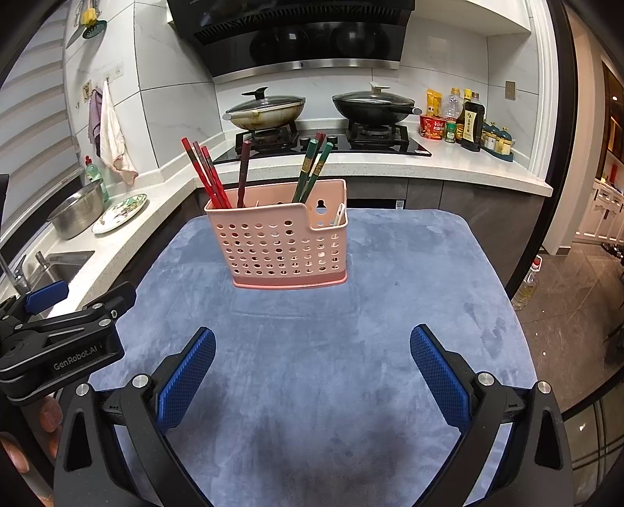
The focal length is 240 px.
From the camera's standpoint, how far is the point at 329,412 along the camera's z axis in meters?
0.231

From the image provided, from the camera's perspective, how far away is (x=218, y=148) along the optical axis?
3.217 ft

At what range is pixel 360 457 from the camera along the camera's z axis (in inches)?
7.35

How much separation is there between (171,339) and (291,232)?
0.245m

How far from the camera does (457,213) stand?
2.325ft

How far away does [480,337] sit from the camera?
0.888ft

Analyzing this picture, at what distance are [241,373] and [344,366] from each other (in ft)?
0.424

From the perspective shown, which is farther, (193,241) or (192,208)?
(192,208)

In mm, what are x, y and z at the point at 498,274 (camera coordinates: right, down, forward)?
(848, 57, 872)

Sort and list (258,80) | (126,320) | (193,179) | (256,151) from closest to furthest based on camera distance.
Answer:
(126,320), (193,179), (256,151), (258,80)

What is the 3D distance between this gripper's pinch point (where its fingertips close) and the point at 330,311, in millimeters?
211

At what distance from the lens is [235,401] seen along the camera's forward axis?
0.243 m

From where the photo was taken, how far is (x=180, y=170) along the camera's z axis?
783 mm

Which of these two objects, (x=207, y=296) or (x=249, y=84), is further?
(x=249, y=84)

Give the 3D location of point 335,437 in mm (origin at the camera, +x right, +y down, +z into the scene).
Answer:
(24, 186, 208)

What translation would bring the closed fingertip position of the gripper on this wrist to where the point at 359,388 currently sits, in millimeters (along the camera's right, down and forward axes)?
(52, 109, 120)

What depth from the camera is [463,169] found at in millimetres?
607

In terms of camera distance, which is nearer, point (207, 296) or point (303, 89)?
point (207, 296)

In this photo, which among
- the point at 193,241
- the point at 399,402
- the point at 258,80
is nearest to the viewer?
the point at 399,402

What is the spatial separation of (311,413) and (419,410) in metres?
0.122

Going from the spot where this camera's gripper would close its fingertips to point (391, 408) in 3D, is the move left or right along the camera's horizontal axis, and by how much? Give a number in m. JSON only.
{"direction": "right", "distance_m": 0.086}

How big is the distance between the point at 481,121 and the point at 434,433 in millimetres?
1085

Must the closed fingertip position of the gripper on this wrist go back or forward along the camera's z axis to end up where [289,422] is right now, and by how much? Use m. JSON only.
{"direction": "forward", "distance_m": 0.095}

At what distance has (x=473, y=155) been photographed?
0.736 m

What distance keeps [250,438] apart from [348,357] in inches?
6.12

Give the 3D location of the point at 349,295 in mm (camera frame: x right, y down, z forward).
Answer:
(54, 49, 355)

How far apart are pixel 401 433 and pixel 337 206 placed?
0.308m
